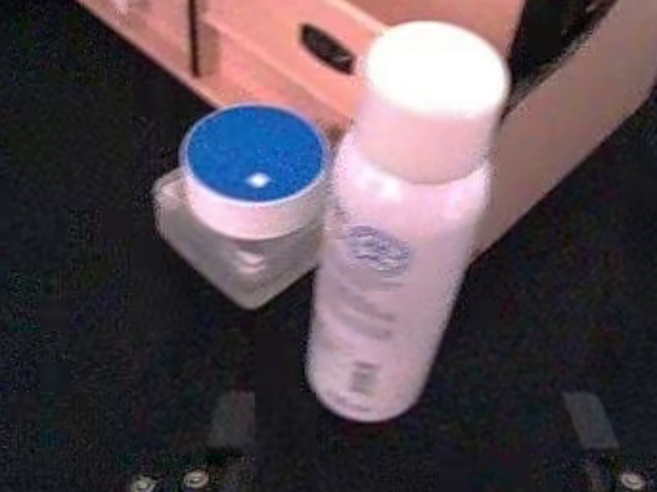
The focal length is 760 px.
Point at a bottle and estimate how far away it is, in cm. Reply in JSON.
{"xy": [412, 173], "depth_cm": 18.2}
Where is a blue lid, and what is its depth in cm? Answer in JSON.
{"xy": [255, 154], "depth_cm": 27.3}
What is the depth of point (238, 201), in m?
0.257
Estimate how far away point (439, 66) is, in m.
0.176
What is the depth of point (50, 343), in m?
0.272
